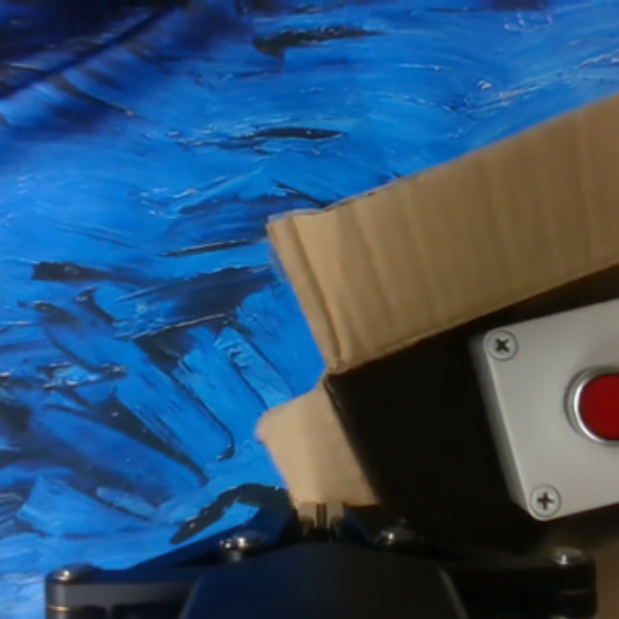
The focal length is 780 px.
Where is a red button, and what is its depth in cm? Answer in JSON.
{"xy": [611, 408], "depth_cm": 28.2}
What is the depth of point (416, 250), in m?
0.226
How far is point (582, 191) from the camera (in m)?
0.226
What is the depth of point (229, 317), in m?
0.391
